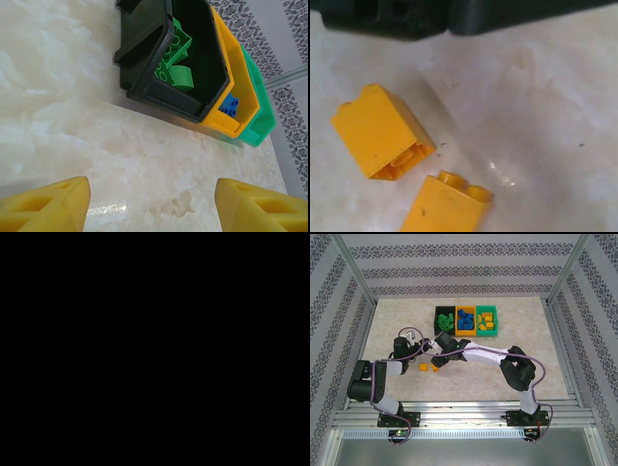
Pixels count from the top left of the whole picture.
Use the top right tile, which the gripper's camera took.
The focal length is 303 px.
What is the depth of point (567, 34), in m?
0.180
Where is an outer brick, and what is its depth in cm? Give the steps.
Position in the image: (380, 130)
Opposite edges: (356, 100), (407, 170)
Size in the image = √((407 − 356)² + (170 − 100)²) = 87 px
Physical size ≈ 4.7 cm
Distance from the camera = focal length × physical size / size in the image = 303 × 4.7 / 87 = 16.4 cm
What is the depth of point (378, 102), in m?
0.153
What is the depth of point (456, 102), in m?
0.181
